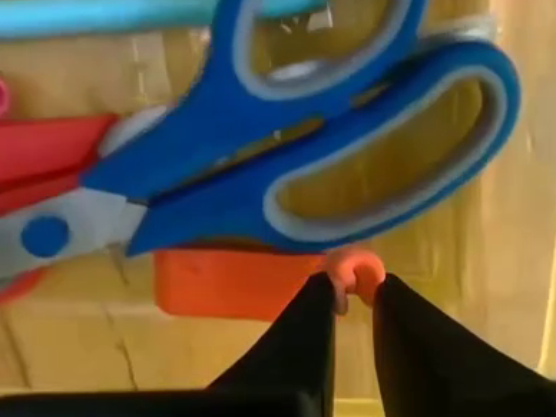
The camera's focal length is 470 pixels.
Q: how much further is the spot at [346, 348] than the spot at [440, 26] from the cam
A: 2.9 cm
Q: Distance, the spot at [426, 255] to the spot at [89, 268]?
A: 9.4 cm
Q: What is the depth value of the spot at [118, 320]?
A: 14.0 cm
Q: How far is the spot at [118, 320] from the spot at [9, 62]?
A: 7.4 cm
